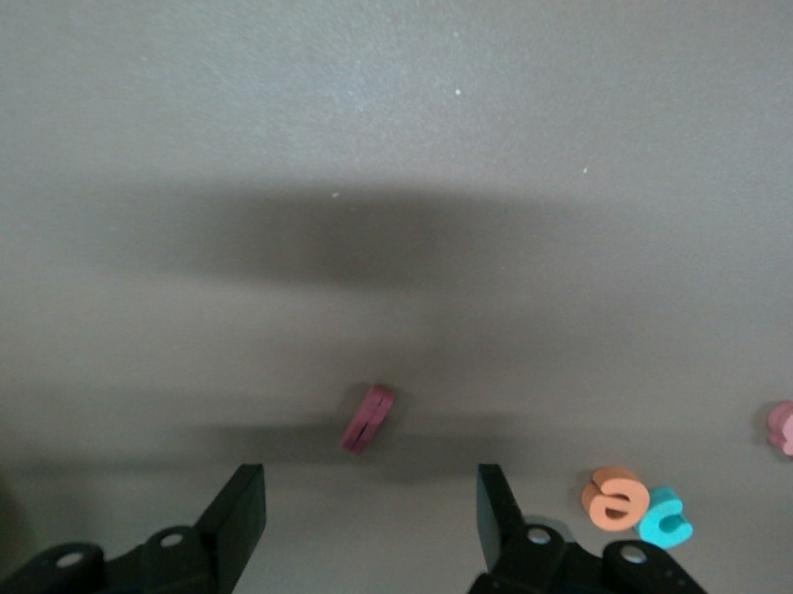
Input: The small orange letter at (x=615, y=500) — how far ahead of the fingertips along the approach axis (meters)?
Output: 0.028 meters
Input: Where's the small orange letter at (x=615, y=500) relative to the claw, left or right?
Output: right
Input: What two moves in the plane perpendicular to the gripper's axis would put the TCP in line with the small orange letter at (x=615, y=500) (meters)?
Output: right: 0.098 meters and down: 0.021 meters
